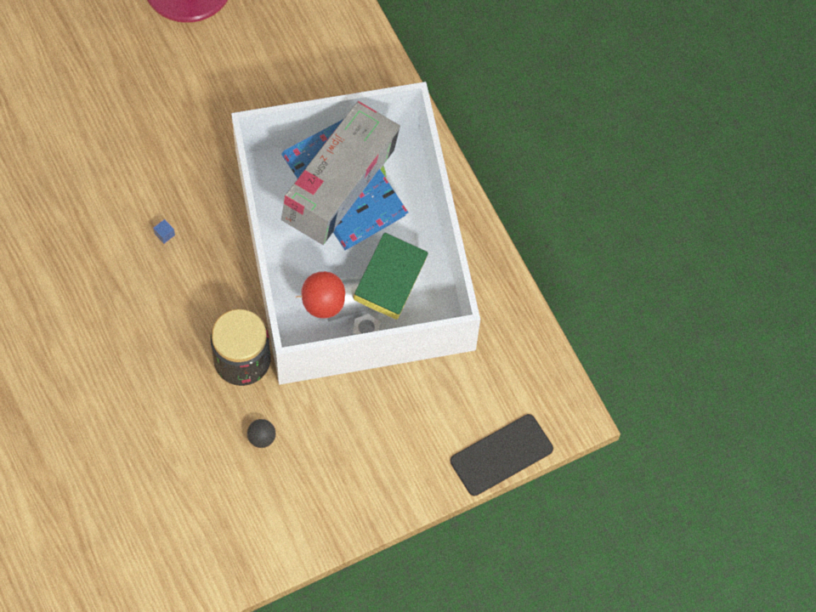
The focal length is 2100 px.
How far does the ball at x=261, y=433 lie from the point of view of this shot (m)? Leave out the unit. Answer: 3.06
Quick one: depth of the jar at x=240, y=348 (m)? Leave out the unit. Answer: 3.05
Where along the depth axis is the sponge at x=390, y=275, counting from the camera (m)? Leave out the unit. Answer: 3.13
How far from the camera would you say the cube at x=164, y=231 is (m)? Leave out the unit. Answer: 3.21
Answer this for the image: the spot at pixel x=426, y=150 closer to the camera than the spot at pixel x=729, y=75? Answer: yes
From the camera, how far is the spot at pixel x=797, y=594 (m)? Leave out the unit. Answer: 3.95
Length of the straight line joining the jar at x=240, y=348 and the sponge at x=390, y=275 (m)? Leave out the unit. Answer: 0.25
